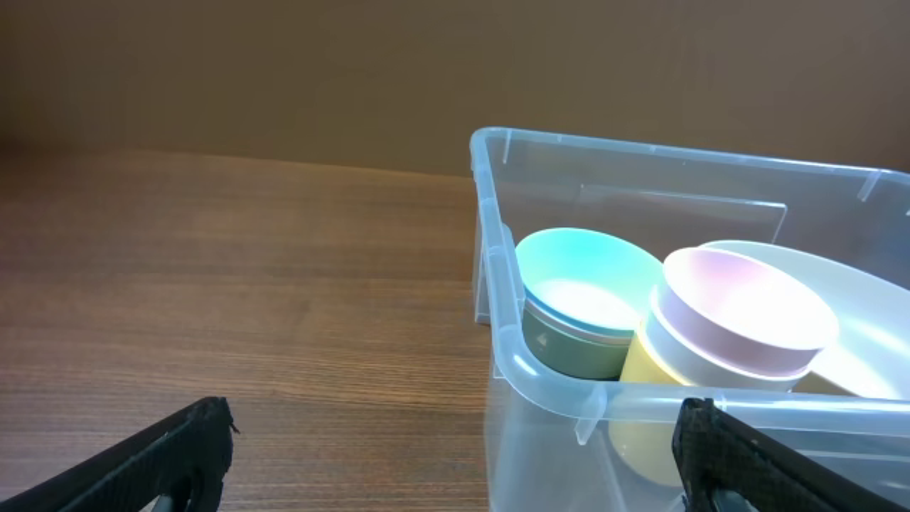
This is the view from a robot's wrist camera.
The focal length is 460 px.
1. How far is the container at column 671, row 198 from the end of the gripper fingers, in inches? Reply in plain English.
Measured from the fingertips, the container at column 671, row 198 is 14.6 inches away.
2. Is the small pale pink bowl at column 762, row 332 on the gripper's right or left side? Reply in plain English.
Relative to the gripper, the small pale pink bowl is on the right.
3. how far do I still have to push forward to be even with the small pale pink bowl
In inches, please. Reply in plain English.
The gripper's remaining advance to be level with the small pale pink bowl is 3.8 inches.
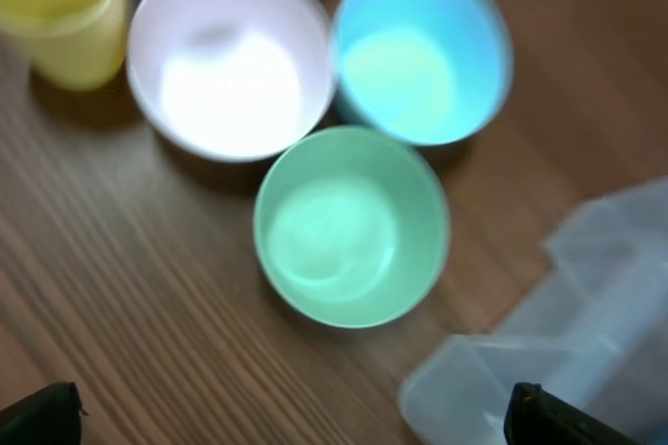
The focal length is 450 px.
4. How far is the container at column 616, row 336 from the end of the gripper fingers, in inches? Reply in plain English.
Measured from the fingertips, the container at column 616, row 336 is 6.7 inches away.
5. Is the small pale pink bowl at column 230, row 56 on the gripper's right or left side? Reply in plain English.
Relative to the gripper, the small pale pink bowl is on the left.
6. how far do I still have to push forward to be even with the small pale pink bowl
In inches, please. Reply in plain English.
The gripper's remaining advance to be level with the small pale pink bowl is 10.1 inches.
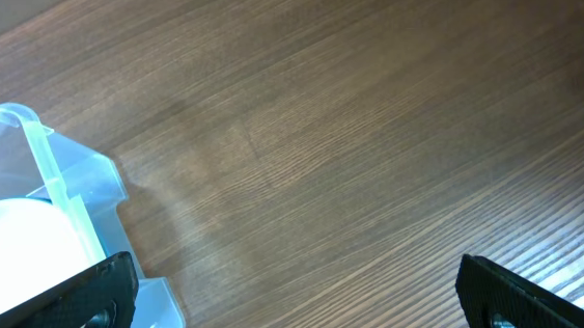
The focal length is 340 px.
7. How far is the container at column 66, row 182 from the end of the gripper fingers, in inches? Reply in plain English.
Measured from the fingertips, the container is 11.0 inches away.
